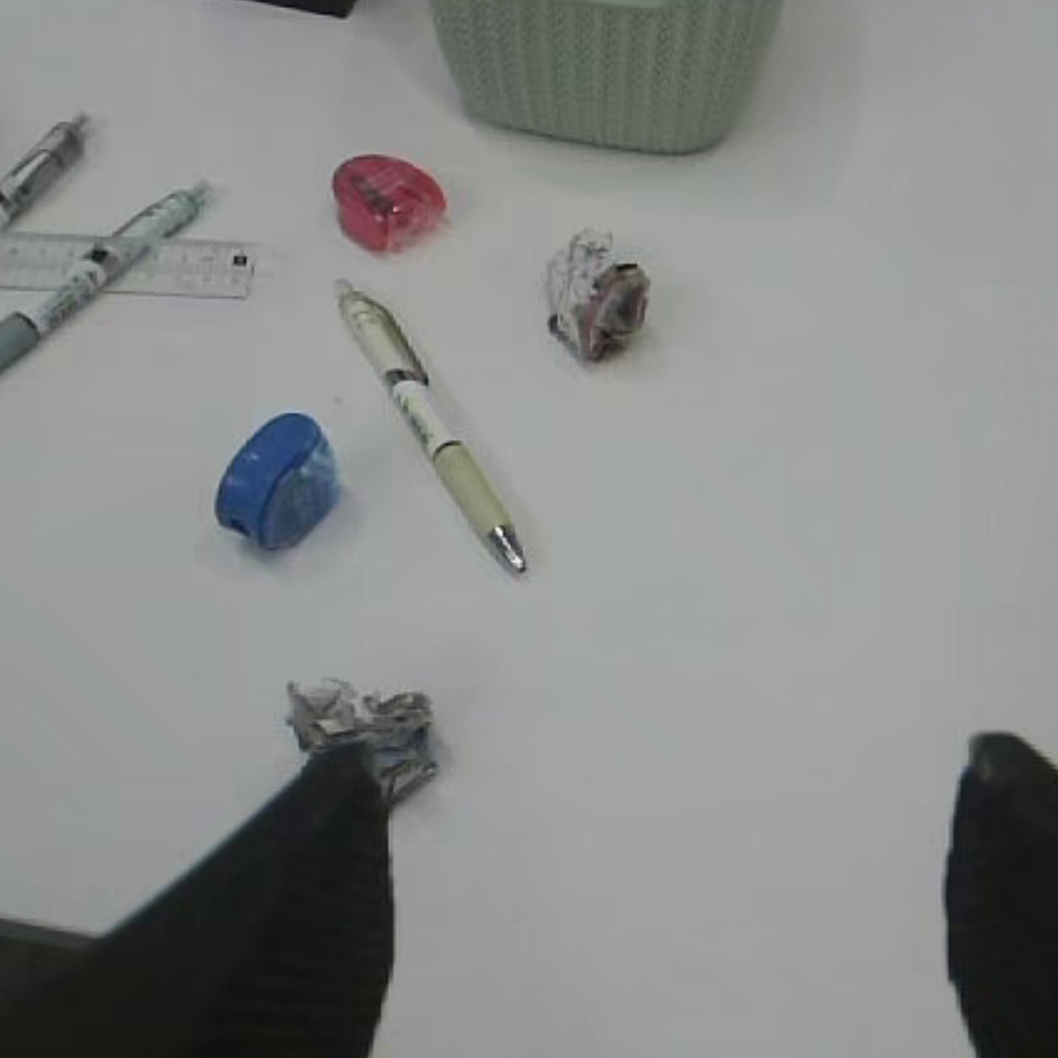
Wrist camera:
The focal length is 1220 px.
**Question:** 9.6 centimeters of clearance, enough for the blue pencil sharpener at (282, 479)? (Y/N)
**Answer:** Y

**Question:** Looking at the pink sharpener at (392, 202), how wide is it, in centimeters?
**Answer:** 3.9 centimeters

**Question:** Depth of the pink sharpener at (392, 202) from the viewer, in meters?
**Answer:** 0.478 meters

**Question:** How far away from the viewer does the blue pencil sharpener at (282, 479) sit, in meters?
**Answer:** 0.371 meters

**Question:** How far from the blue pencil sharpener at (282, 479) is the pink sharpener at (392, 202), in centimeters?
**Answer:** 15.4 centimeters

